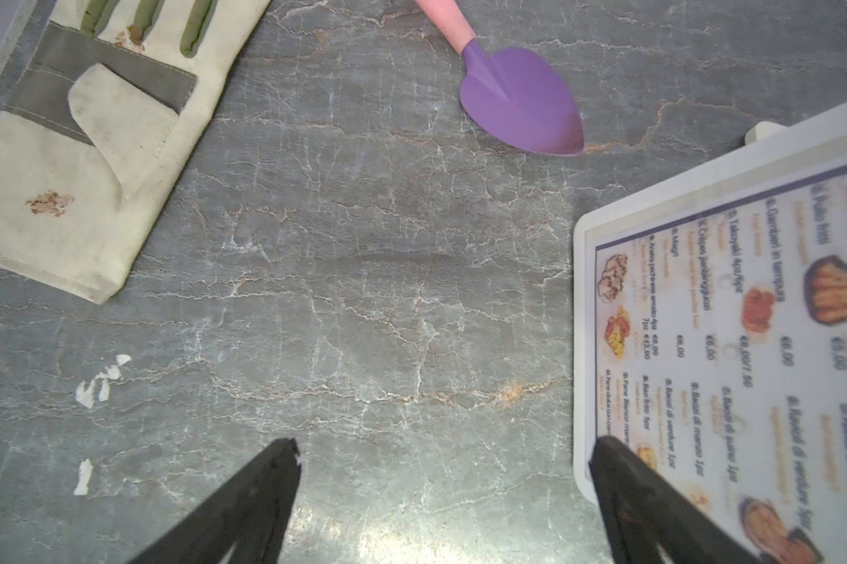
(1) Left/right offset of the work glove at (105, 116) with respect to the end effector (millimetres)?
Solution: Left 232 mm
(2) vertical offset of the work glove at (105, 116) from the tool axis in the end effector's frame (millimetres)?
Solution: Up 83 mm
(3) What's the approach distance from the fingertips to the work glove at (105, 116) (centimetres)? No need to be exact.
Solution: 18 cm
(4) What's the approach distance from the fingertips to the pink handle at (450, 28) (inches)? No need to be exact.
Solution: 9 in
